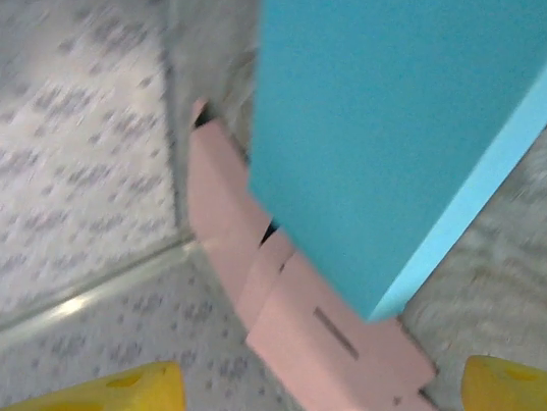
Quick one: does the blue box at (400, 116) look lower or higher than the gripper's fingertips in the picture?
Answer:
higher
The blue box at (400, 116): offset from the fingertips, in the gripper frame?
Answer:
3.1 cm right; 4.5 cm up; 8.7 cm forward
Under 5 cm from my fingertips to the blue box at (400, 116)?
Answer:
no
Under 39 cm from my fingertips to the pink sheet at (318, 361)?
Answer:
yes
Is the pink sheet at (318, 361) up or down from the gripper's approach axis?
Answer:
down
